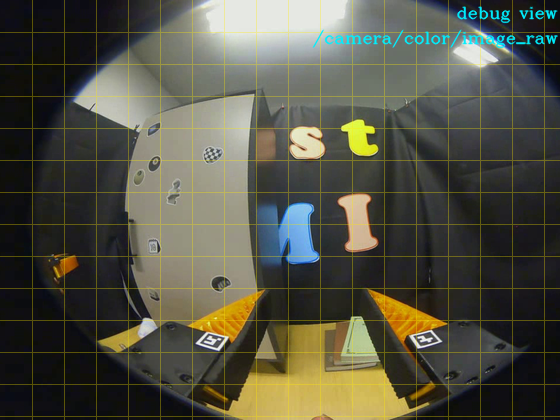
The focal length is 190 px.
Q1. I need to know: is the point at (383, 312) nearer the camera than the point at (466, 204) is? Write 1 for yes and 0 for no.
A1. 1

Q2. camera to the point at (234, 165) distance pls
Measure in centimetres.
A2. 40.3 centimeters

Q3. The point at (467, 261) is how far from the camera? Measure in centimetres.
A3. 41.1 centimeters

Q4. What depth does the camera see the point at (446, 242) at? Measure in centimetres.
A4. 50.9 centimeters

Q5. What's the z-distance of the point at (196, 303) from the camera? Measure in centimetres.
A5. 37.6 centimeters

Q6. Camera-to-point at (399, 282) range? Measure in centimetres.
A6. 67.2 centimeters

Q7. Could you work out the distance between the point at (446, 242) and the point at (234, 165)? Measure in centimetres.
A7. 81.5 centimeters

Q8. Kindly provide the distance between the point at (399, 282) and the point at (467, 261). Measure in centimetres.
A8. 34.9 centimeters

